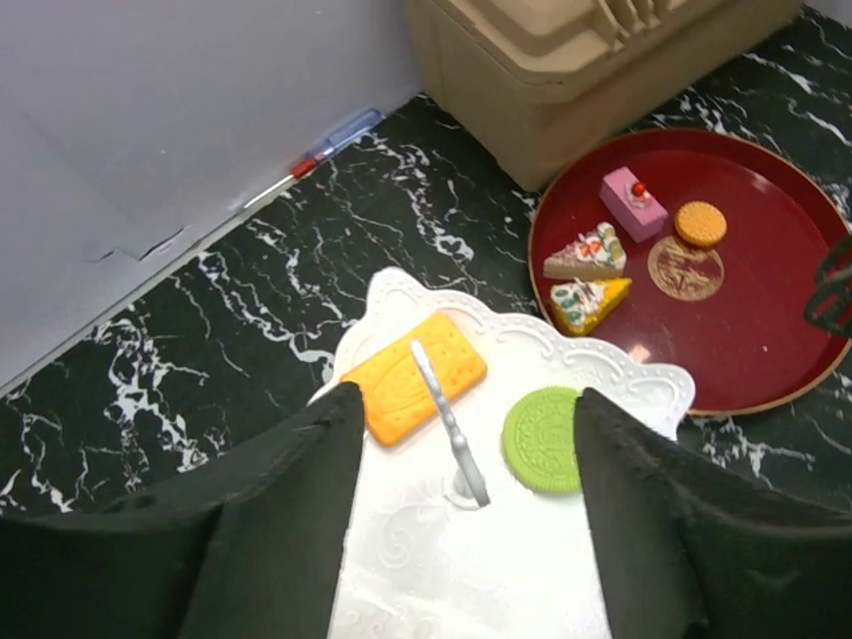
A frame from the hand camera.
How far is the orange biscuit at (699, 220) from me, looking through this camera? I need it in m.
The orange biscuit at (699, 220) sits about 0.56 m away.
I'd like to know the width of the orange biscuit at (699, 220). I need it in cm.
Something like 5 cm.
